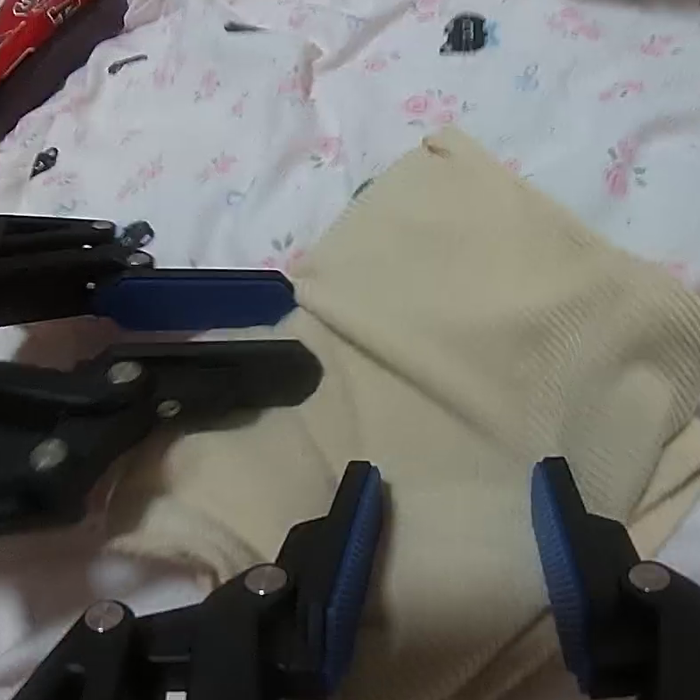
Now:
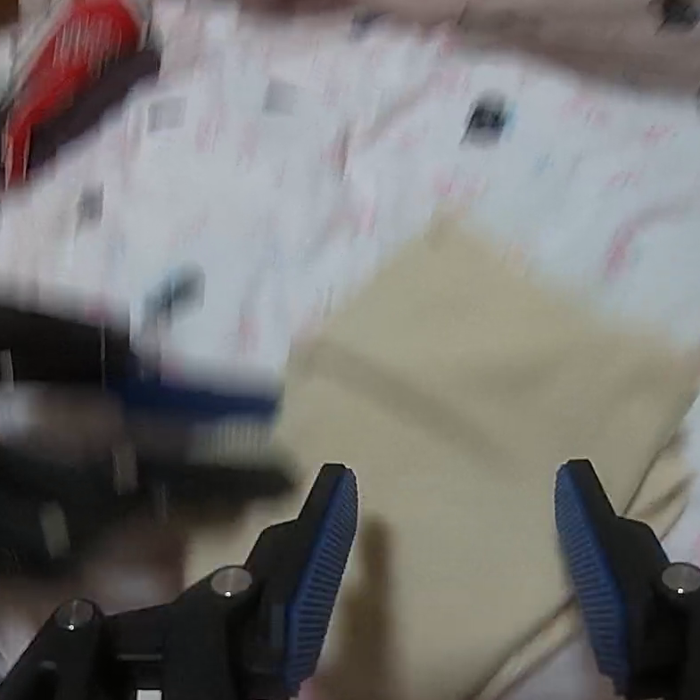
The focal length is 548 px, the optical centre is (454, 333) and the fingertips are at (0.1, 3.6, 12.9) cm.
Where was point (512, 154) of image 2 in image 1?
[495, 71]
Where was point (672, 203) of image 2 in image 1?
[679, 116]
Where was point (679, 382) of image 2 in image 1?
out of view
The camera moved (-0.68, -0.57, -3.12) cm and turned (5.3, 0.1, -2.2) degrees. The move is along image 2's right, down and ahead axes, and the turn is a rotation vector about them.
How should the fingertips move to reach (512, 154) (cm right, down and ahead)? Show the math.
Match in image 1: (495, 71)
Lens distortion: too large to triangulate
Depth by eye ≈ 26.2 cm
Right of the camera ≈ 2.9 cm
Down from the camera ≈ -8.9 cm
Offset = (right, down, depth) − fingertips = (2.9, -8.9, 26.2) − (0.1, 3.6, 12.9) = (2.8, -12.5, 13.3) cm
If I closed now, would that point be between the fingertips? no
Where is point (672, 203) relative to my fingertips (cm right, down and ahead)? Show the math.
Match in image 1: (679, 116)
Lens distortion: too large to triangulate
Depth by eye ≈ 23.2 cm
Right of the camera ≈ 10.0 cm
Down from the camera ≈ -5.9 cm
Offset = (right, down, depth) − fingertips = (10.0, -5.9, 23.2) − (0.1, 3.6, 12.9) = (9.9, -9.5, 10.3) cm
If I closed now, would that point be between the fingertips? no
